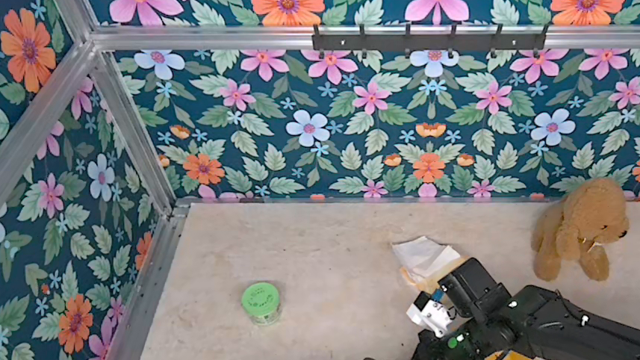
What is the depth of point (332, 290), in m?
1.083
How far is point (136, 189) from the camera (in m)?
1.167
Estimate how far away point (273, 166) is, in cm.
119.6
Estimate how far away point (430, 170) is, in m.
1.210
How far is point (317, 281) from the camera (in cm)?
110.3
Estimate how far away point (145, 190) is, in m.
1.205
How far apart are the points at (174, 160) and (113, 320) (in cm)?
35.9
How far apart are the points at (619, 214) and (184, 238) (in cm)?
87.6
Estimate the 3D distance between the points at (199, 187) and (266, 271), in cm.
29.3
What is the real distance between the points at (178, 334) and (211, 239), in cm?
23.6
